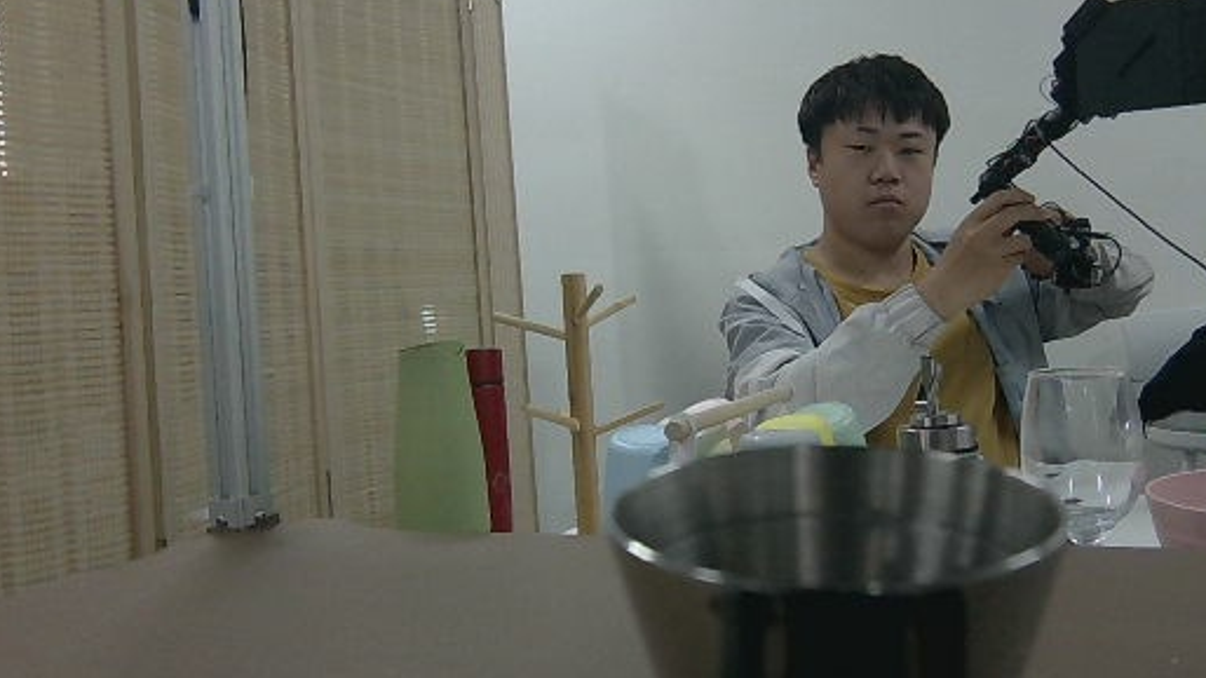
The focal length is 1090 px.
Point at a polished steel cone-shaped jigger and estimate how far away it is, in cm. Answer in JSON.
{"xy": [836, 599], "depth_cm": 15.5}
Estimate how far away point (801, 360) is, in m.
1.328
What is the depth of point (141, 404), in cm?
122.8
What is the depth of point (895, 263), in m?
1.513
